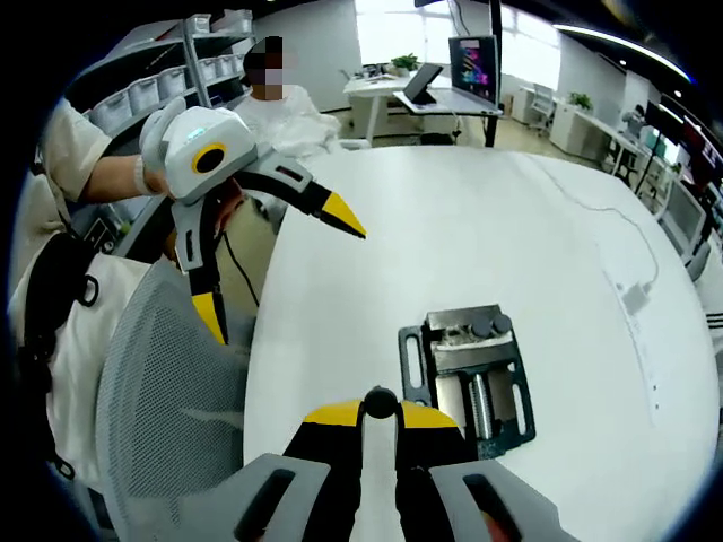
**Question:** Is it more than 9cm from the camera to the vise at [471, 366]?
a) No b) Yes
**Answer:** b

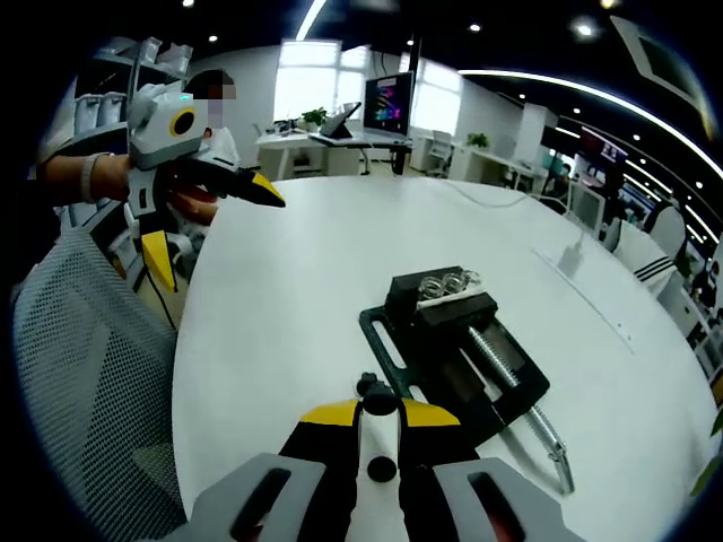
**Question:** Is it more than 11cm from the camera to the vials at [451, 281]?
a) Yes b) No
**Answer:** a

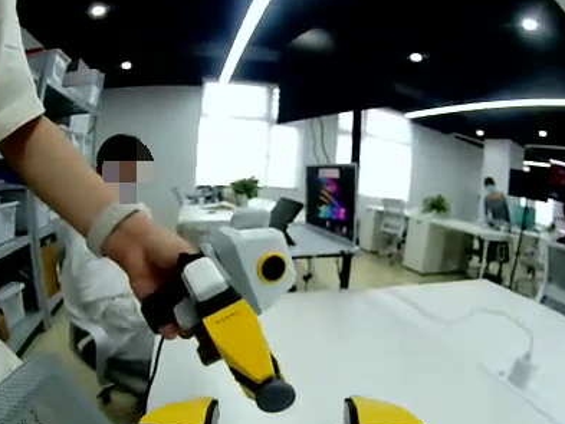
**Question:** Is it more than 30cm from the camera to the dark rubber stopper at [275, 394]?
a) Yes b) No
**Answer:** b

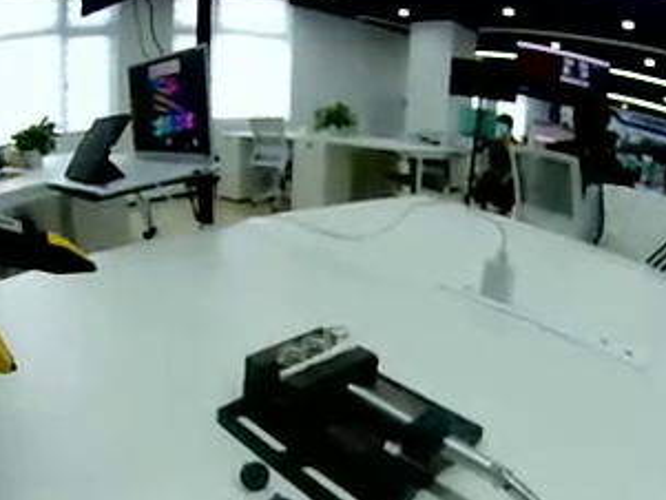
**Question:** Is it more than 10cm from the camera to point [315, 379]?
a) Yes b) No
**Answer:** a

